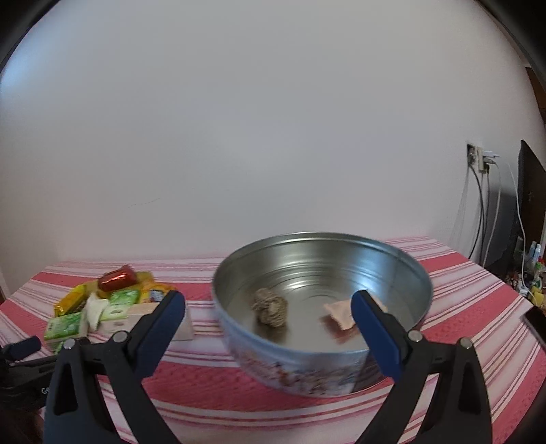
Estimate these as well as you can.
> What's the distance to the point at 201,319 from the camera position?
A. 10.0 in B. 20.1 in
A. 10.0 in
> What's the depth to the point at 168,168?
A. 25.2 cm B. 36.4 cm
B. 36.4 cm
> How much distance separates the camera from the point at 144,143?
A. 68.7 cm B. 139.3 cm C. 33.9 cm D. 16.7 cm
C. 33.9 cm
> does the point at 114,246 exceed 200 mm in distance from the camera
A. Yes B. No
A. Yes
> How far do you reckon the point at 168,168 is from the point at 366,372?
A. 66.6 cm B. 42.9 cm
B. 42.9 cm
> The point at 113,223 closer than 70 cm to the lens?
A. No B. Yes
B. Yes
